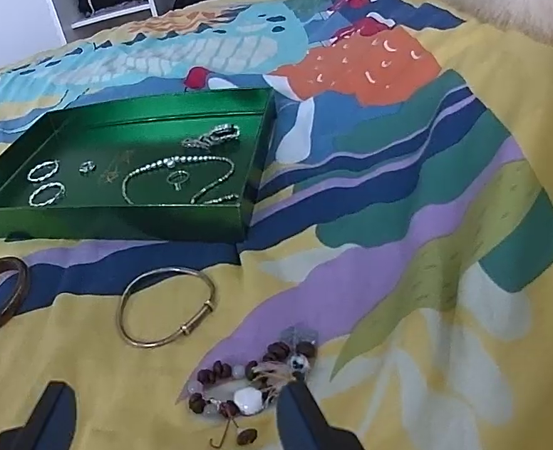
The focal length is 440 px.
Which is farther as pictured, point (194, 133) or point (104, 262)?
point (194, 133)

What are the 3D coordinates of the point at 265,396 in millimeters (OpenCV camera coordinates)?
(-3, 87, 212)

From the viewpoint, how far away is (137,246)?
32.8 centimetres

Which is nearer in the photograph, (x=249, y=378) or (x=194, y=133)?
(x=249, y=378)

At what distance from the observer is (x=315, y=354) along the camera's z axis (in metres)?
0.233

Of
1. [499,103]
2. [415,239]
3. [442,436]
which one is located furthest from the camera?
[499,103]

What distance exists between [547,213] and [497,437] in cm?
12.4

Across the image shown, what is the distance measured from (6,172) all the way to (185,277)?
296 millimetres

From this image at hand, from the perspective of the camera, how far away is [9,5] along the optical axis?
1.852 meters

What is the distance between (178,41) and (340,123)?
518 millimetres

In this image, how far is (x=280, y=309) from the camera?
0.260 m

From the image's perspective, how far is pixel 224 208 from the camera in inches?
12.01

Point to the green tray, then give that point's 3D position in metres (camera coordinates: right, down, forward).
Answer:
(13, 219), at (-0.231, -0.010, 0.338)

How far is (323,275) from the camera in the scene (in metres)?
0.275

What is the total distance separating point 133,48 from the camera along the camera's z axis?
2.616 feet

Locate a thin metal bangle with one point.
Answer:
(167,308)

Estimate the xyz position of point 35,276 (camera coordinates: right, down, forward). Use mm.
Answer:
(-188, 38, 304)

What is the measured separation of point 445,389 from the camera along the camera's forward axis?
200mm

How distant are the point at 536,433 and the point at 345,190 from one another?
8.77 inches

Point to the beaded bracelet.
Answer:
(249, 385)
